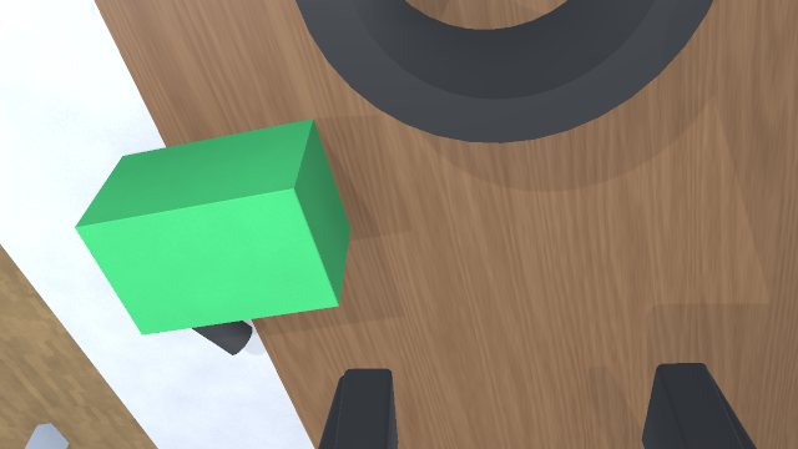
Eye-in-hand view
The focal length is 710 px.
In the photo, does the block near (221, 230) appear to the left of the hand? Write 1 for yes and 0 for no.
1
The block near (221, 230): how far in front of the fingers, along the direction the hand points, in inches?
4.4 inches
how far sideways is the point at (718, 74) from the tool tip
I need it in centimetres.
right: 8.2 centimetres
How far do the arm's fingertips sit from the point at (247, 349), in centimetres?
23.8 centimetres
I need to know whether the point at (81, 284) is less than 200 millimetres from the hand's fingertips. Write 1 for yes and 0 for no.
0
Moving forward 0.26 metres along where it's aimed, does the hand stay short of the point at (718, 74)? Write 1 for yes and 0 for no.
0
